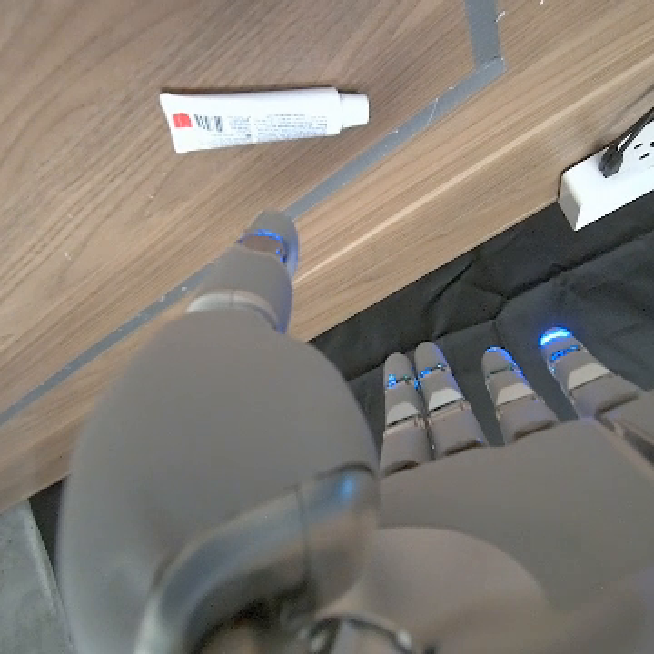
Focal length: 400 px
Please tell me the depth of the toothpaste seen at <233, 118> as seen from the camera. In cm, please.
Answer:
23.5 cm
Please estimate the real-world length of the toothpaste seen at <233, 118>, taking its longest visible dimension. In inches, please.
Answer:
4.7 in
